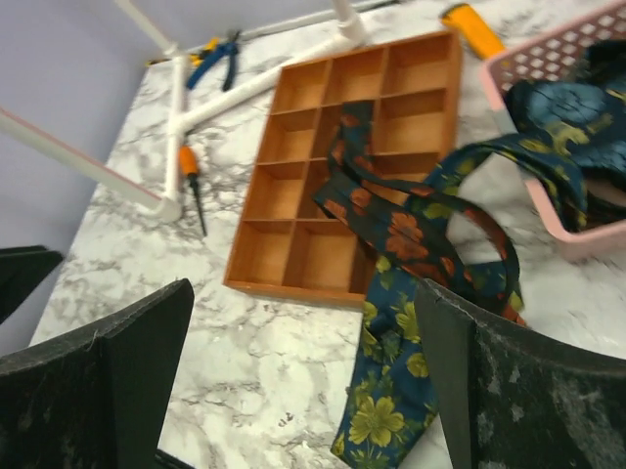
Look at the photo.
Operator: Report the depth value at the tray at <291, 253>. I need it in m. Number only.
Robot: 0.462
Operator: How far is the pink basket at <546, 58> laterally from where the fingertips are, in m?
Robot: right by 0.238
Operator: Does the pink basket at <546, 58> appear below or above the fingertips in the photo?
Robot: above
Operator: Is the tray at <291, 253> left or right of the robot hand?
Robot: left
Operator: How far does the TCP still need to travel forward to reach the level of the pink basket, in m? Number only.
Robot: 0.300
